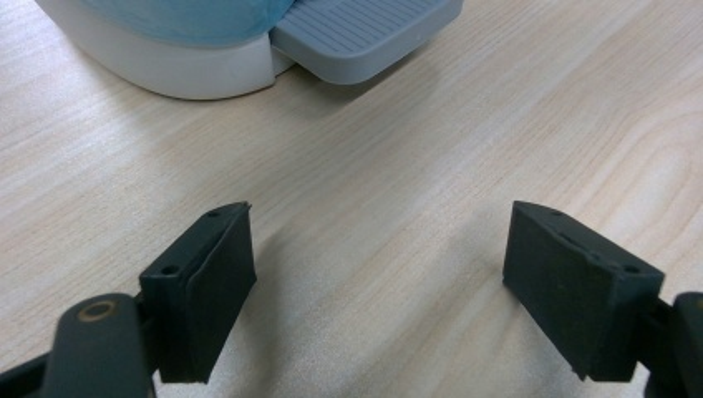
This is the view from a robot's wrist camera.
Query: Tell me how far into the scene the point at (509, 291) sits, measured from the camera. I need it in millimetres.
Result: 112
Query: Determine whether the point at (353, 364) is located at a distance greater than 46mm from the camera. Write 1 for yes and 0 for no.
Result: 1
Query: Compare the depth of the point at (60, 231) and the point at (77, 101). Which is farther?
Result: point at (77, 101)
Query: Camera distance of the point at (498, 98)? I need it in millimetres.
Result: 148
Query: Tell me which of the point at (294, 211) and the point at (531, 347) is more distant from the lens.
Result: point at (294, 211)
